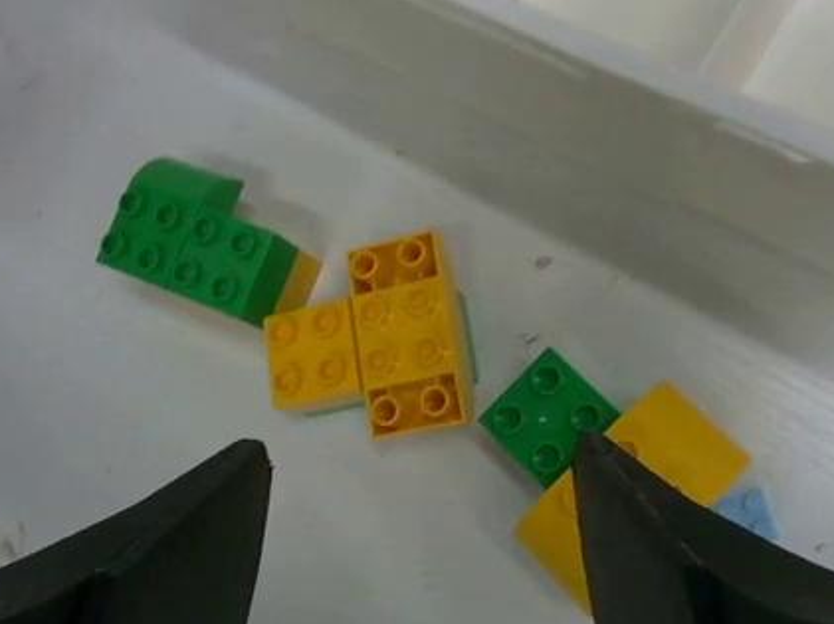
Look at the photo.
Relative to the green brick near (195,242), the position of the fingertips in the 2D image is lower.
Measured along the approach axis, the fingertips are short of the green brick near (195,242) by 0.115 metres.
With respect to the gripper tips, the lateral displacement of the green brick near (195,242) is 0.079 metres to the left.
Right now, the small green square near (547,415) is 0.086 metres from the gripper tips.
